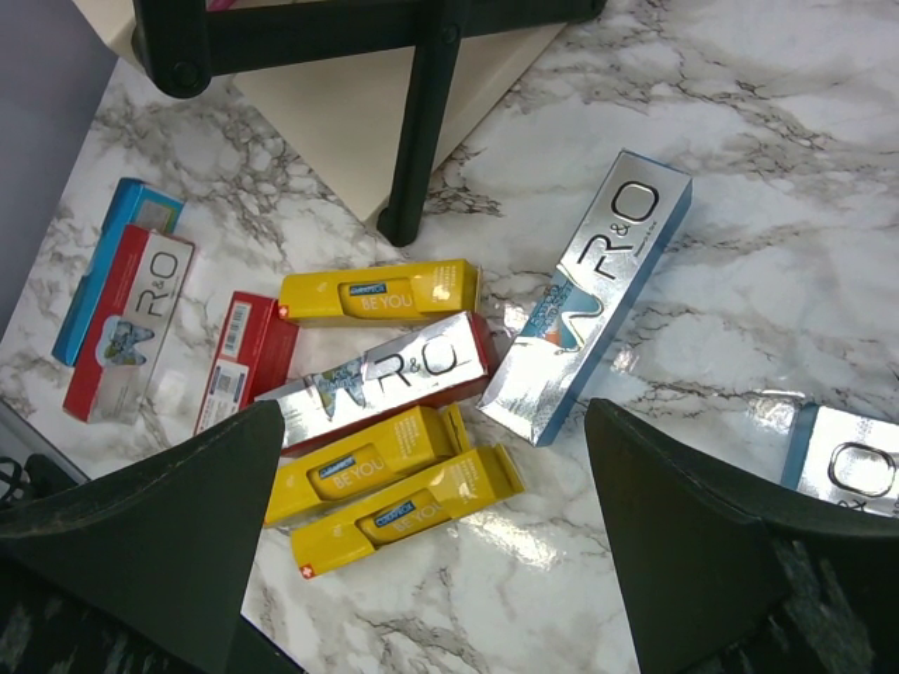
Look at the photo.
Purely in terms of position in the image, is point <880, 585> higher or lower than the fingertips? lower
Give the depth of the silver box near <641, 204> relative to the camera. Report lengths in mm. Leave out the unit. 329
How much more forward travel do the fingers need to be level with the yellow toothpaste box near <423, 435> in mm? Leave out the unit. 109
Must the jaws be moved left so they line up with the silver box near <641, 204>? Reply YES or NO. NO
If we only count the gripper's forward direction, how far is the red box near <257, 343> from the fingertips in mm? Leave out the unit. 198
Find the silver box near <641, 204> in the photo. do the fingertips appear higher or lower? lower
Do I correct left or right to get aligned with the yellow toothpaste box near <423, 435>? left
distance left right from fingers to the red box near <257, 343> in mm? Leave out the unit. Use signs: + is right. -146
